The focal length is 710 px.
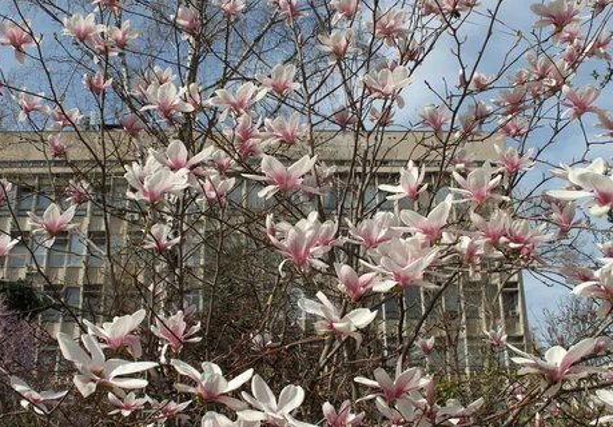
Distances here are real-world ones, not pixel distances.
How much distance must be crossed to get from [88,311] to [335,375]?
81 cm

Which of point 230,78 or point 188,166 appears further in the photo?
point 230,78

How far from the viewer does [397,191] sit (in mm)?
1660

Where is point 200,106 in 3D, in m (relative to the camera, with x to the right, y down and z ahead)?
(-0.31, -0.32, 2.10)

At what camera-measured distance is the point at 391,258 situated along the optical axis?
1.35m

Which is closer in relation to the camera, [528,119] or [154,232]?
[154,232]

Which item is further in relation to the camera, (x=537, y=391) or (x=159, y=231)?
(x=159, y=231)

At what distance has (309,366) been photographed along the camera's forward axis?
2.71 metres

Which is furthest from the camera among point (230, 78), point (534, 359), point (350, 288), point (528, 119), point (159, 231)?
point (230, 78)

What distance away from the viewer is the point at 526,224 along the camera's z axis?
150 centimetres

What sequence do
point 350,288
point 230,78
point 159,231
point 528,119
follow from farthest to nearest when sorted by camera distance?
point 230,78, point 528,119, point 159,231, point 350,288

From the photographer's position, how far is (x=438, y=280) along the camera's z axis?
2.18m

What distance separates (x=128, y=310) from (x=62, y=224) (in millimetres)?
1563

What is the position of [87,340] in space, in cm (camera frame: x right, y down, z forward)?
(-37, 22, 122)

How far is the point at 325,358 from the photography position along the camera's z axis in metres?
1.78

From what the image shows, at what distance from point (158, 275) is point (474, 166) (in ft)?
3.50

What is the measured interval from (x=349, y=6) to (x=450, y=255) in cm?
119

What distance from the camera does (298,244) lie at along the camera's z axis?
1458mm

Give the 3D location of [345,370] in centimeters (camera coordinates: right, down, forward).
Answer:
(11, 47, 213)

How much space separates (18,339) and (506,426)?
24.8 ft

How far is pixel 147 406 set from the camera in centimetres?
206

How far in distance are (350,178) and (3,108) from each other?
19.1 feet

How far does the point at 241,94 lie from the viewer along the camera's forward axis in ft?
6.53
